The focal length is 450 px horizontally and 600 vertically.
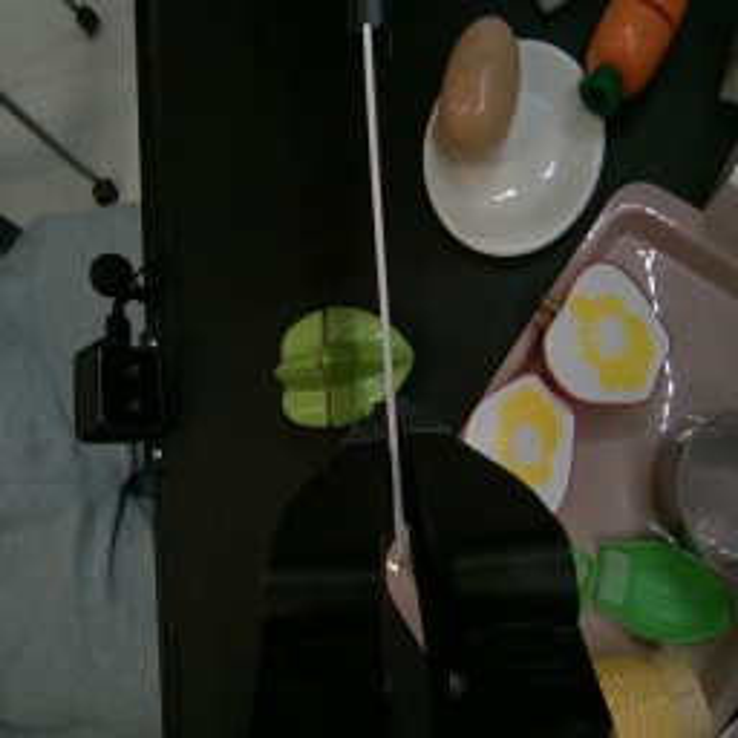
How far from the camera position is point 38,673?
51.7 cm

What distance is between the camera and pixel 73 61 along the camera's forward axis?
1.728 m

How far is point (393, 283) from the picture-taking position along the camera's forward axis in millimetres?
280

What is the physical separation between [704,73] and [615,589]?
210mm

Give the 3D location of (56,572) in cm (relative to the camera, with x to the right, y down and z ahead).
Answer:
(-36.7, 17.7, 52.5)

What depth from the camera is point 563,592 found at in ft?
0.233

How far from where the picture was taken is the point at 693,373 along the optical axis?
8.87 inches

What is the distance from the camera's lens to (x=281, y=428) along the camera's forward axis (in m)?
0.292

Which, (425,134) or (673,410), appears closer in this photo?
(673,410)

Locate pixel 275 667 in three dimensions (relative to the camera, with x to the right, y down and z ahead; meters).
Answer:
(-0.014, 0.034, 0.069)

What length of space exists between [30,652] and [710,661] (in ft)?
2.138

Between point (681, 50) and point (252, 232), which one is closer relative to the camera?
point (681, 50)

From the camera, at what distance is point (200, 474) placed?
0.308 meters

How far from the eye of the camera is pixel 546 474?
222 millimetres

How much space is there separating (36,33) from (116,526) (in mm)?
2029

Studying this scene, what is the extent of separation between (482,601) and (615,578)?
189 millimetres

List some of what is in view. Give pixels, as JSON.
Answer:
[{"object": "blade", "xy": [379, 260]}]

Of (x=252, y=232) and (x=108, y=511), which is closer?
(x=252, y=232)
